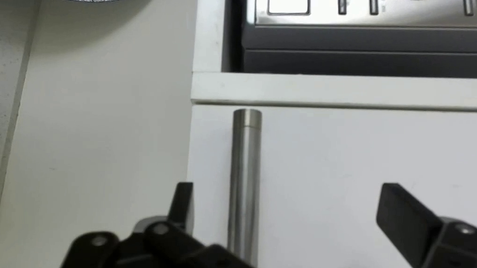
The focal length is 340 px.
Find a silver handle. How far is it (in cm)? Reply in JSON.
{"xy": [243, 229], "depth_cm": 17.2}
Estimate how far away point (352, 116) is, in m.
0.207
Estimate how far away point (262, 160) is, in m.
0.205
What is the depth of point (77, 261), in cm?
9.6
